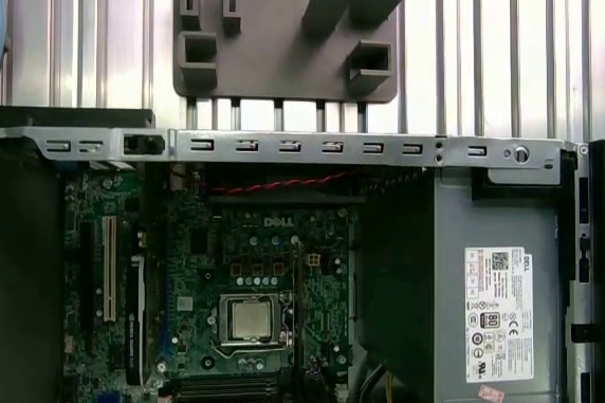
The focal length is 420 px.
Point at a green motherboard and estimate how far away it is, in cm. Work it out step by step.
Position in the image: (188, 294)
Edges: (64, 311), (348, 314)
Size in pixels = sqrt((348 - 64)**2 + (314 - 311)**2) = 284 px
True size ~ 24.4 cm
Depth = focal length * true size / size in pixels = 420 * 24.4 / 284 = 36.1 cm
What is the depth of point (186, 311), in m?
0.360
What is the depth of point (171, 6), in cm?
37.6
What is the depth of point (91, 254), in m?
0.347
